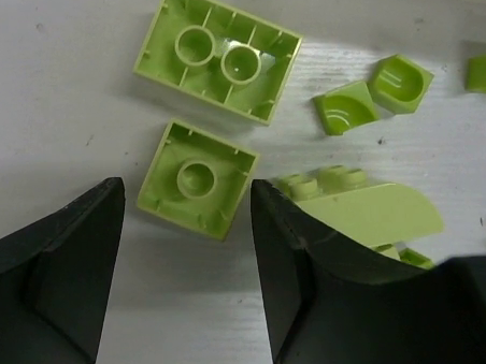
Would shifting the longer green lego at 382,214 a little to the left in the picture bring it closer to the lime-green lego at 208,49 there?
Answer: yes
From the camera's view, which side of the gripper is the longer green lego at 382,214 on, right or left?
Answer: right
